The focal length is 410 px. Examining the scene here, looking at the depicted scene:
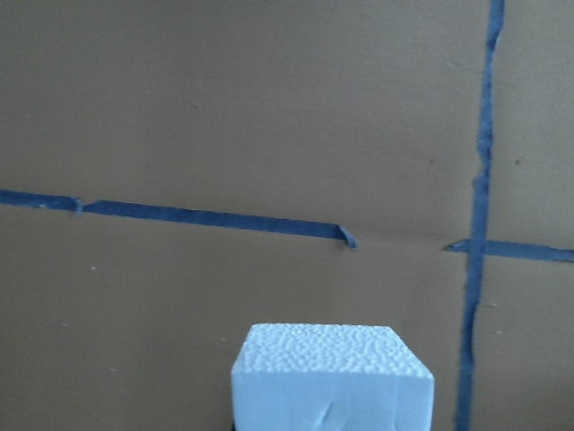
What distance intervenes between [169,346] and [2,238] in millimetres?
141

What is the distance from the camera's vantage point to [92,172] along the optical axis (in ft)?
0.941

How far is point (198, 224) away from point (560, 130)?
9.64 inches

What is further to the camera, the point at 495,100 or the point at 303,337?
the point at 495,100

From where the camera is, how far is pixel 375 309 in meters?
0.271

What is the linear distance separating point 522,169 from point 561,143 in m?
0.030

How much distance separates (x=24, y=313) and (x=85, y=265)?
55 mm

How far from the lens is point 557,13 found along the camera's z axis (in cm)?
26.9

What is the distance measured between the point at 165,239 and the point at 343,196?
0.123 meters

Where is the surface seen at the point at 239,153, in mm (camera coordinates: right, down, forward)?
(-33, -41, 280)

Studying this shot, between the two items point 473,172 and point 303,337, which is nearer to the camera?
point 303,337

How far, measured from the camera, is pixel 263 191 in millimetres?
279

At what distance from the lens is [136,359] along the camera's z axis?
281 mm

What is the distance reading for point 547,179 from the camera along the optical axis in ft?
0.874

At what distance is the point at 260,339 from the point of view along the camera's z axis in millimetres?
111

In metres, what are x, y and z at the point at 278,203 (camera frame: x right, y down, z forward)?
(-0.006, -0.007, 0.278)

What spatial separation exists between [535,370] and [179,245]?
24.5cm

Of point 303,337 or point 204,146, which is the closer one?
point 303,337

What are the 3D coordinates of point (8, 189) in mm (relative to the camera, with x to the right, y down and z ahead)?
(-197, -17, 291)

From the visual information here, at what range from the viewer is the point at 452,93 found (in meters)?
0.272

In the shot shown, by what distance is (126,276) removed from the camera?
11.15 inches
